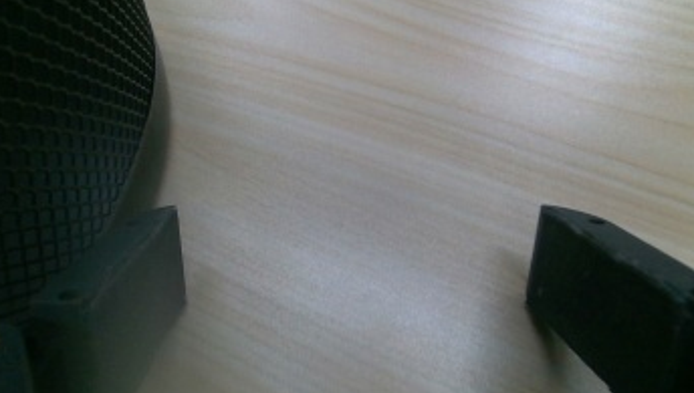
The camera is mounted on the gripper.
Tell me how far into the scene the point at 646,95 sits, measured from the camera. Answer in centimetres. 14.5 cm.
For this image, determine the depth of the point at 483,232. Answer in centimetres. 11.9 cm.
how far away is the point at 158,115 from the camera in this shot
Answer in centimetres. 13.2 cm.
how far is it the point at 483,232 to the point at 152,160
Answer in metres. 0.095 m.
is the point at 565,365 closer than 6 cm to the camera No.
